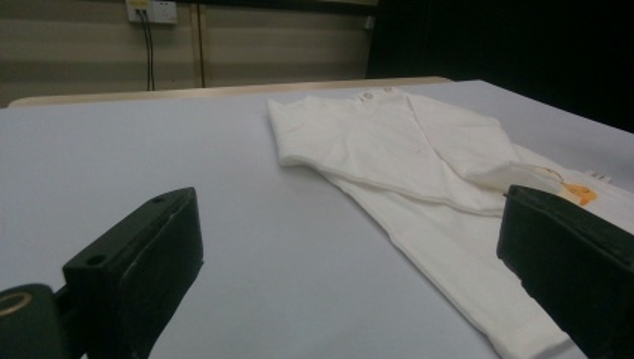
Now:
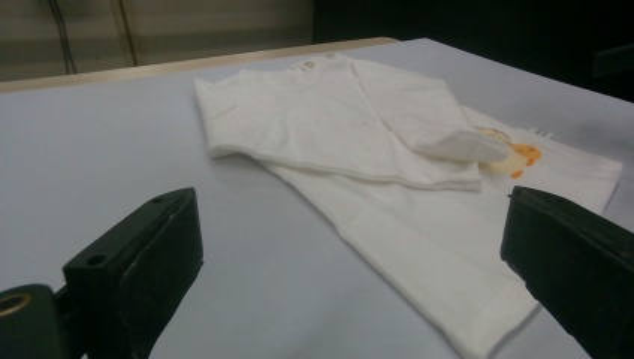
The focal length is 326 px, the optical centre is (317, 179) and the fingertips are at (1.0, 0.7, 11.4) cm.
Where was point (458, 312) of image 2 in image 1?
[502, 321]
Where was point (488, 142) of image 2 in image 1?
[539, 176]
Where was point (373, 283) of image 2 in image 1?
[421, 286]
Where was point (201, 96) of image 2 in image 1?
[273, 114]
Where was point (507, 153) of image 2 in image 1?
[559, 188]
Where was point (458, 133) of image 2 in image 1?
[509, 165]
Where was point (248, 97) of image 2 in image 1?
[314, 119]
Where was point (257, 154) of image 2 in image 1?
[322, 166]
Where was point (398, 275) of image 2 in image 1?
[445, 283]
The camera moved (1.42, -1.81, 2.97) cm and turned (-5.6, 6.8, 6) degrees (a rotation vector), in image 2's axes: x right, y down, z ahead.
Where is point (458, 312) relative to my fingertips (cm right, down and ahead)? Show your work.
In image 1: (502, 321)
Lens distortion: small
With the camera's turn undone = (502, 321) rotated by (5.6, -6.8, -6) degrees = (460, 262)
Disparity in y = 262 - 312 = -50 px
Pixels from centre = 262 - 179 = 83 px
Depth = (focal length * move down - pixels from centre * move ahead) / disparity = (326 * (-1.81) - 83 * 2.97) / (-50) = (-590.06 - 246.51) / (-50) = -836.57 / (-50) = 16.7 cm
Right of the camera = (x - centre x) * depth / focal length = (458 - 317) * 16.7 / 326 = 7.2 cm
Down from the camera = (y - centre y) * depth / focal length = (312 - 179) * 16.7 / 326 = 6.8 cm
Offset = (right, down, depth) - fingertips = (7.2, 6.8, 16.7) - (1.0, 0.7, 11.4) = (6.2, 6.1, 5.3) cm
Is that point where the fingertips would close? no
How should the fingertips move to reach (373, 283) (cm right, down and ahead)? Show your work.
In image 1: (421, 286)
Lens distortion: small
With the camera's turn undone = (421, 286) rotated by (5.6, -6.8, -6) degrees = (386, 240)
Disparity in y = 240 - 283 = -43 px
Pixels from centre = 240 - 179 = 61 px
Depth = (focal length * move down - pixels from centre * move ahead) / disparity = (326 * (-1.81) - 61 * 2.97) / (-43) = (-590.06 - 181.17) / (-43) = -771.23 / (-43) = 17.9 cm
Right of the camera = (x - centre x) * depth / focal length = (373 - 317) * 17.9 / 326 = 3.1 cm
Down from the camera = (y - centre y) * depth / focal length = (283 - 179) * 17.9 / 326 = 5.7 cm
Offset = (right, down, depth) - fingertips = (3.1, 5.7, 17.9) - (1.0, 0.7, 11.4) = (2.1, 5.0, 6.5) cm
Is that point where the fingertips would close? no
